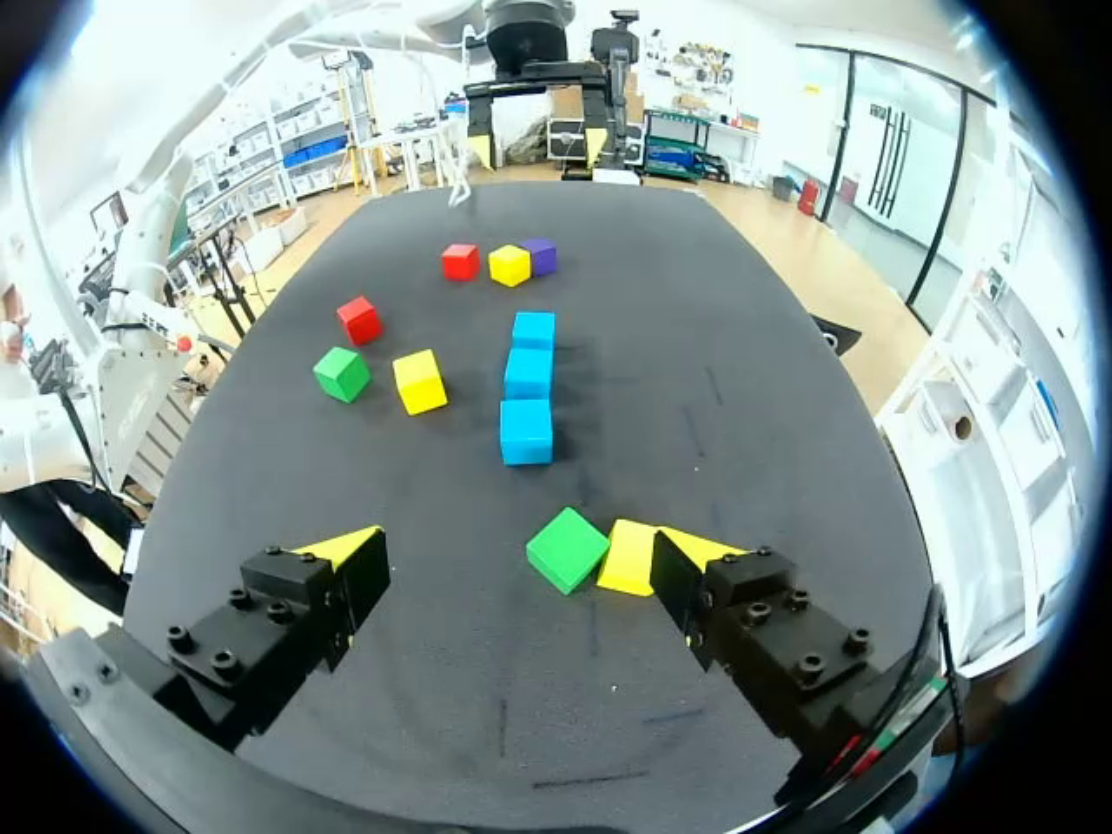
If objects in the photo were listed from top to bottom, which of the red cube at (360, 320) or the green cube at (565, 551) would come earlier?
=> the red cube
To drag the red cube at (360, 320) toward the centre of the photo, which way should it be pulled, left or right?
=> right
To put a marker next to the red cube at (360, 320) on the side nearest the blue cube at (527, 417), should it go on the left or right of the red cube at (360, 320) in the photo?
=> right
